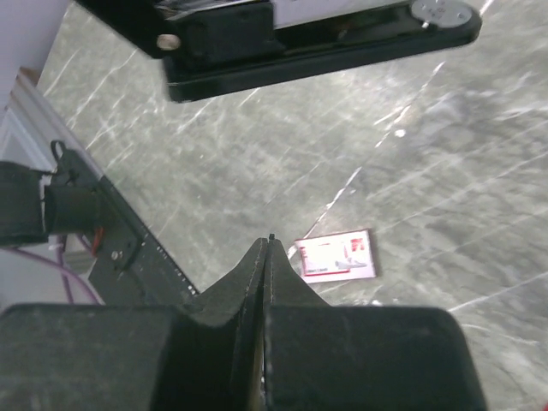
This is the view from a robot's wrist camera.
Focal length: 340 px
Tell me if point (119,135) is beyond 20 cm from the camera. yes
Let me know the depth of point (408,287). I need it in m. 0.270 m
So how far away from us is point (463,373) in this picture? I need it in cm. 3.0 cm
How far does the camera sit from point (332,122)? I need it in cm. 30.1 cm
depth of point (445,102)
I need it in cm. 25.8 cm
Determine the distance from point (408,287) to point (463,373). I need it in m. 0.261 m
